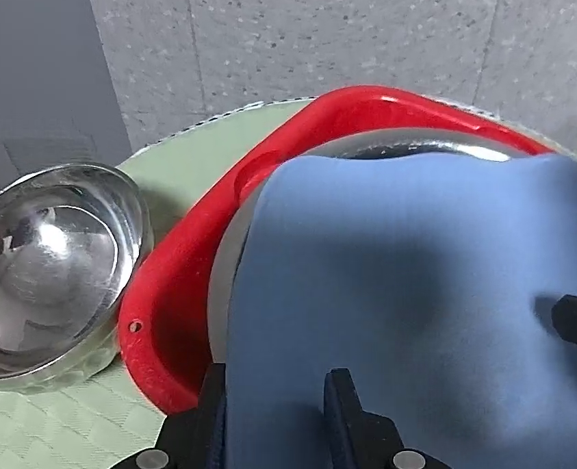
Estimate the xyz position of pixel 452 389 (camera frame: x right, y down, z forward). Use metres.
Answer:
(0.072, 0.067, 0.170)

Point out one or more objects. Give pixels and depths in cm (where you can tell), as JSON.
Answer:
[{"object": "red plastic basin", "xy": [198, 265]}, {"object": "blue plate", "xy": [446, 313], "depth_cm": 19.5}, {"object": "smaller polished steel bowl", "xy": [38, 272]}, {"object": "desk", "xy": [34, 450]}, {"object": "large steel bowl", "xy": [417, 145]}]

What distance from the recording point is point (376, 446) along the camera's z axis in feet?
0.27

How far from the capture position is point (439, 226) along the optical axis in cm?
21.4

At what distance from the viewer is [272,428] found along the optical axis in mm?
110

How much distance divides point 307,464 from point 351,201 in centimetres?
12.7

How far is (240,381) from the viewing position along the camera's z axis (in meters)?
0.12

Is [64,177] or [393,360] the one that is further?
[64,177]

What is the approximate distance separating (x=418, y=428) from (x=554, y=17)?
102.7cm

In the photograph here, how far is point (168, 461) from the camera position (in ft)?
0.23

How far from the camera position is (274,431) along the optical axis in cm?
10.9

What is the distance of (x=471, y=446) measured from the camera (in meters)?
0.15

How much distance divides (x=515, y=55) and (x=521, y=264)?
91.3cm

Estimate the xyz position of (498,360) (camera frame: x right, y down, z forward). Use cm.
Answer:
(10.0, 5.8, 18.0)

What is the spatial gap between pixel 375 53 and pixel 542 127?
1.638 feet

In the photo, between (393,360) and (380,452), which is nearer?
(380,452)

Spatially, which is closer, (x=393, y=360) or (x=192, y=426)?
(x=192, y=426)

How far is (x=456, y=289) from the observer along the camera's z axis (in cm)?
20.2
